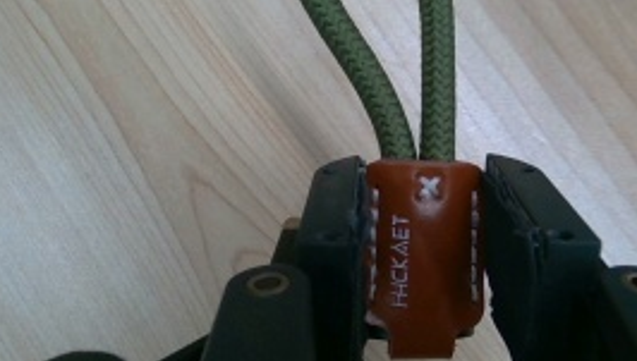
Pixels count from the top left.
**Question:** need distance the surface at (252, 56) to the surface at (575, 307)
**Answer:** Approximately 13.3 centimetres.

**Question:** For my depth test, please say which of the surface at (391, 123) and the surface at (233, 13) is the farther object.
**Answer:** The surface at (233, 13).

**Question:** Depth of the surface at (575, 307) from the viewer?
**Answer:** Approximately 7.2 centimetres.

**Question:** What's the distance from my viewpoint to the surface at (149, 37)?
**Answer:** Approximately 17.9 centimetres.

